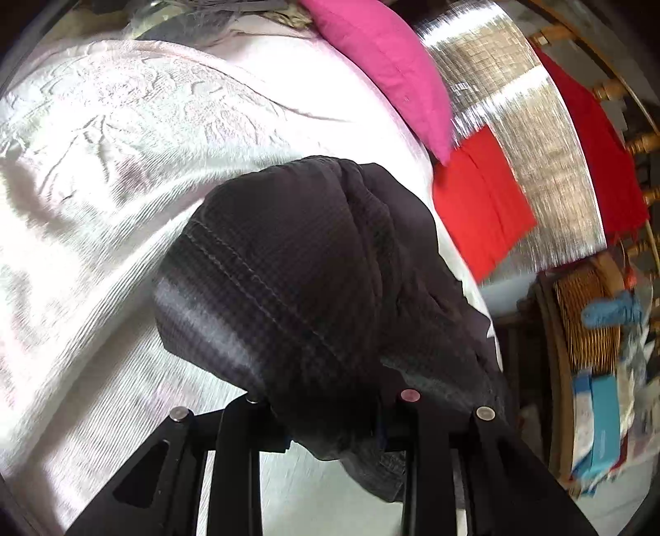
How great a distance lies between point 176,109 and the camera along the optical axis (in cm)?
16.3

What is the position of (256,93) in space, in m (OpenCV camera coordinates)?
(-0.097, -0.258, 0.261)

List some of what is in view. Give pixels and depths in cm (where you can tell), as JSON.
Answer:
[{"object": "silver mat", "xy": [536, 136]}, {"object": "pale bedspread", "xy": [124, 165]}, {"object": "red folded cloth", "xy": [483, 198], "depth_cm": 60.6}, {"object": "dark garment", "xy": [314, 264]}]

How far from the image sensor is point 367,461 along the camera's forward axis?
3.43 inches

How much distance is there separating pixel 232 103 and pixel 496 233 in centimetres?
75.3

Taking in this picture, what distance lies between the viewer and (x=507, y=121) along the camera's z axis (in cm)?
51.8

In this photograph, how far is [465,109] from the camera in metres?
0.57

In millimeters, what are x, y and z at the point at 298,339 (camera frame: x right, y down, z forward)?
(-10, 19, 85)

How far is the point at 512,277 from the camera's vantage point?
2.763 ft

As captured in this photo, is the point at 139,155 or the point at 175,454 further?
the point at 139,155

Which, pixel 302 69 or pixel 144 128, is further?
pixel 302 69

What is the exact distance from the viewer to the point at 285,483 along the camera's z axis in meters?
0.12

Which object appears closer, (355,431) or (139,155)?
(355,431)

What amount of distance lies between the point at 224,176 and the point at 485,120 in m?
0.82

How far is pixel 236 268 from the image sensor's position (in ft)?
0.28

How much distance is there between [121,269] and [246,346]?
0.09 meters

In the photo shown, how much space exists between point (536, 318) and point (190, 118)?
50.22 inches

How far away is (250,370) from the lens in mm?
79
